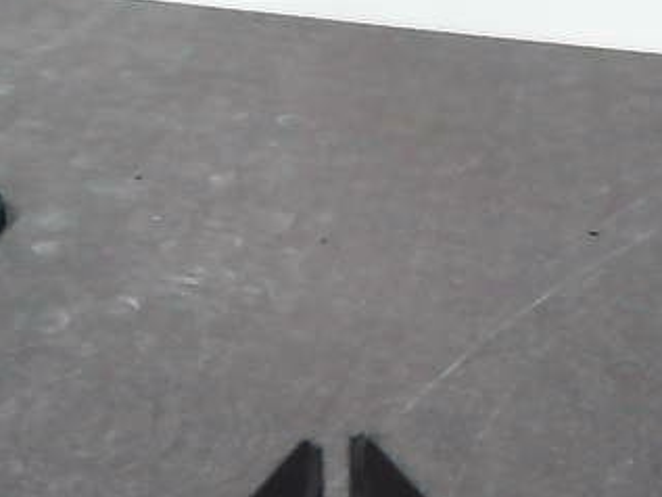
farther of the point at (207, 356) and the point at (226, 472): point at (207, 356)
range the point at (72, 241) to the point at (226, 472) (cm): 15.9
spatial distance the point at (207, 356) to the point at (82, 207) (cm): 12.8
